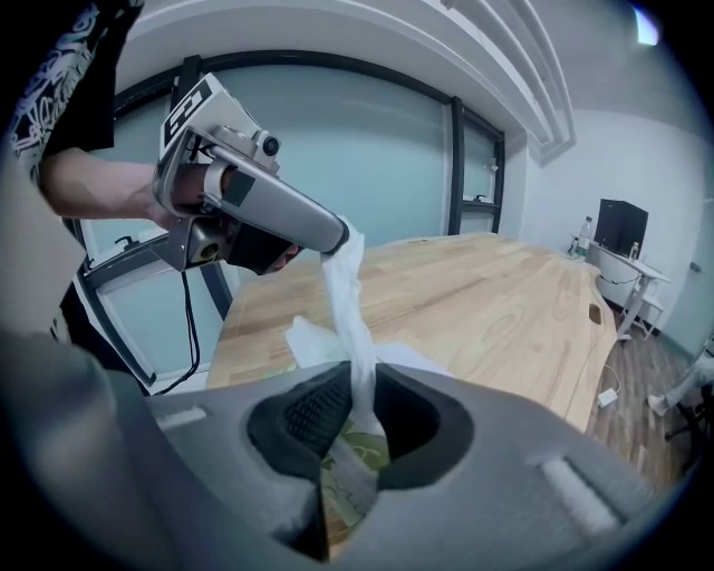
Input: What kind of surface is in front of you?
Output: It is a large table with a light wooden top.
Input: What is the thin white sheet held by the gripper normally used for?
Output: Wiping things clean
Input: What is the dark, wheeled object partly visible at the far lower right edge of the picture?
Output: An office chair
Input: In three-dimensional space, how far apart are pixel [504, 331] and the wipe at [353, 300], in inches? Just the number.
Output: 10.5
